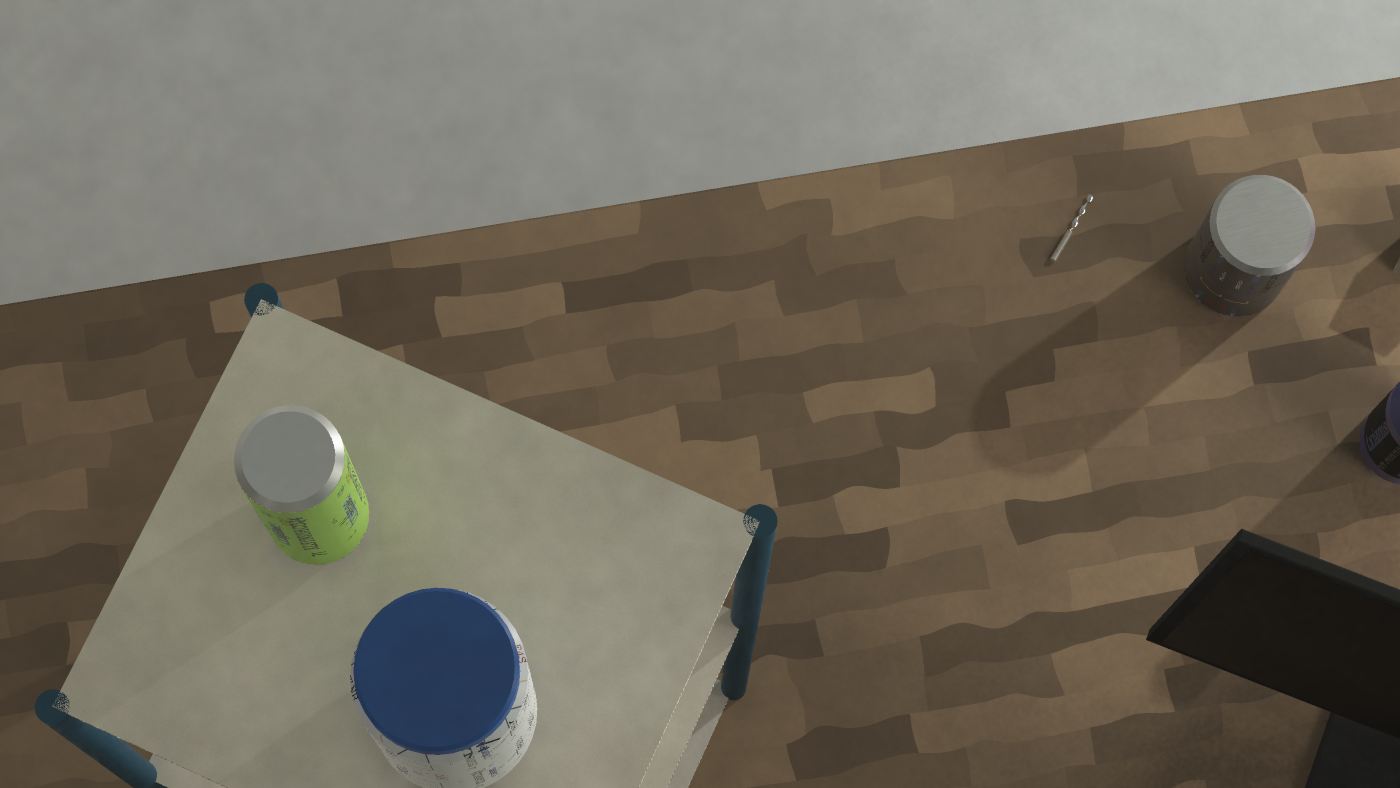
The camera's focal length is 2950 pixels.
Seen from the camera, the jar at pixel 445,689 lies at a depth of 1.4 metres.
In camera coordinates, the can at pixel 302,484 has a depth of 1.4 metres.
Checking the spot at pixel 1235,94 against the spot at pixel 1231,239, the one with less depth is the spot at pixel 1231,239.
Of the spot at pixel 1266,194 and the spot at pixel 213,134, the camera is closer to the spot at pixel 1266,194.
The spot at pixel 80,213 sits 3.0 metres from the camera.
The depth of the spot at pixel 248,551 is 1.5 metres.
